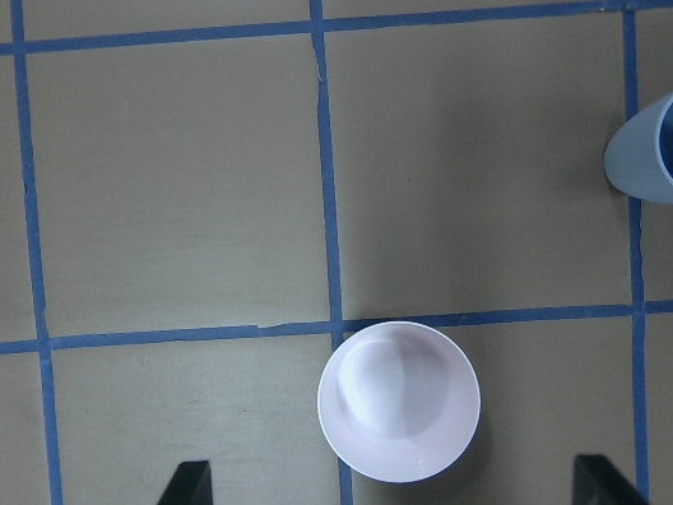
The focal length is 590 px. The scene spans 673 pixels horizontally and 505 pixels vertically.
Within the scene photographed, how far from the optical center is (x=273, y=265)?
0.479 metres

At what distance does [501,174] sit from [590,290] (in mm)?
117

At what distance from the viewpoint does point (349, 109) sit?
0.472 metres

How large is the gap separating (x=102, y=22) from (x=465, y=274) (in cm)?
35.4

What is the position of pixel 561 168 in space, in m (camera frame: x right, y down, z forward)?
(0.178, -0.066, 0.468)

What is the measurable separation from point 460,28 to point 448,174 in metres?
0.114

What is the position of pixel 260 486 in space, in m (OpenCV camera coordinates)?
(-0.063, 0.193, 0.486)

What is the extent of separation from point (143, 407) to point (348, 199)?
0.240 meters

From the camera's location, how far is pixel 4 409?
1.613 feet

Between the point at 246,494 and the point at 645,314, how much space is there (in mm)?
355

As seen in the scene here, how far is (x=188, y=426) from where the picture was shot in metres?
0.487

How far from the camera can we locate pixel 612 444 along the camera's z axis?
47.4cm

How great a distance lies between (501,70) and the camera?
0.466m

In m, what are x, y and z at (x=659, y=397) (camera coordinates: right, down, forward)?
(0.260, 0.117, 0.472)

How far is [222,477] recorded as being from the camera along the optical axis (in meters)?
0.487

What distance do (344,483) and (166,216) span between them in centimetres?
26.3

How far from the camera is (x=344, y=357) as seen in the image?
0.468 metres

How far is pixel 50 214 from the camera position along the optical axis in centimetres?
48.4
